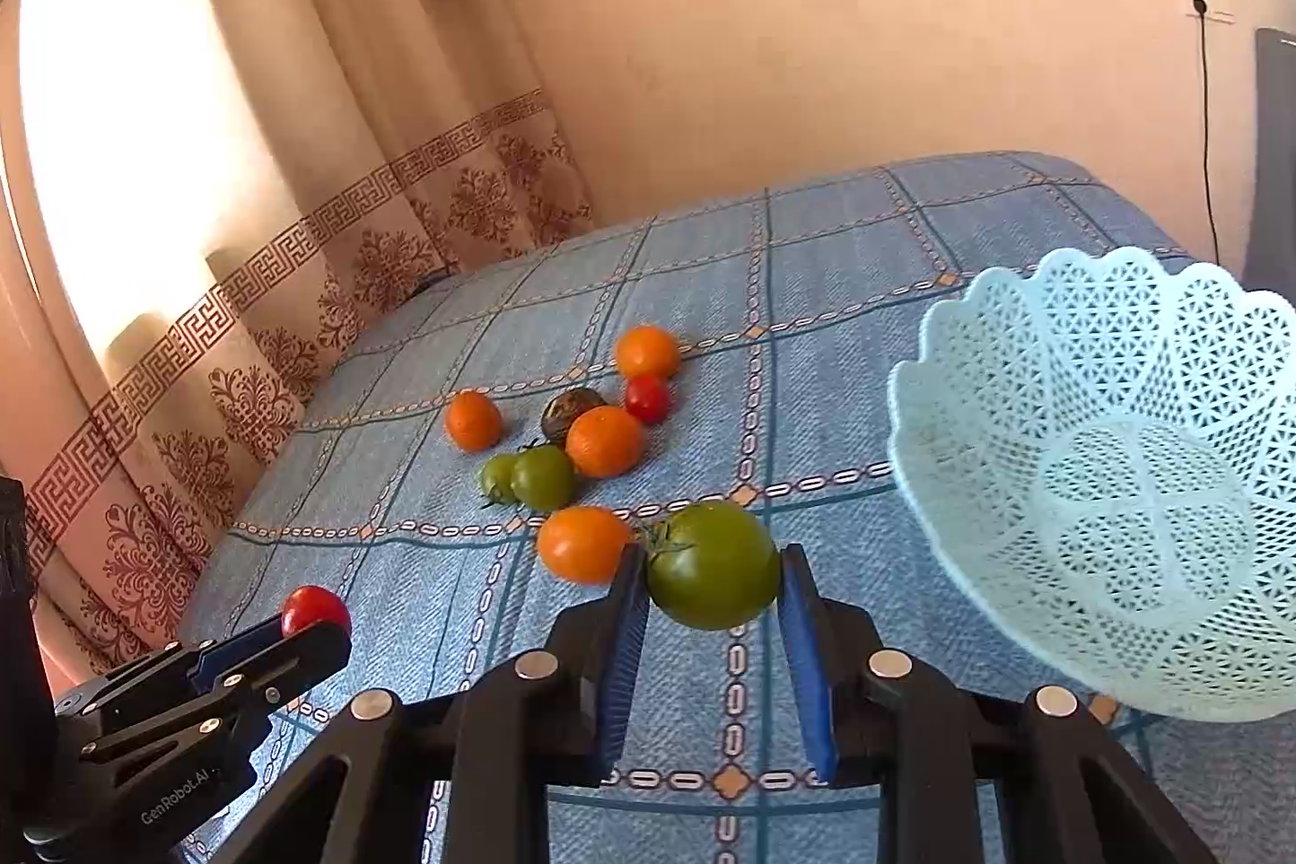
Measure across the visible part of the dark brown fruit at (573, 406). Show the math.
True span ≈ 4.0 cm
Edges: (544, 435), (592, 389)
Apparent span = √((592 − 544)² + (435 − 389)²) = 66 px
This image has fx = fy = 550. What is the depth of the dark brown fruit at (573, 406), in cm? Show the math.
Distance = focal length × true span ÷ apparent span = 550 × 4.0 ÷ 66 = 33.3 cm
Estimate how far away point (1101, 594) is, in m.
0.150
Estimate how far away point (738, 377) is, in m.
0.321
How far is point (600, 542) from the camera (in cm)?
22.6
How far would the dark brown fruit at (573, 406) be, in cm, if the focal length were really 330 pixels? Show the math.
Distance = focal length × true span ÷ apparent span = 330 × 4.0 ÷ 66 = 20.0 cm
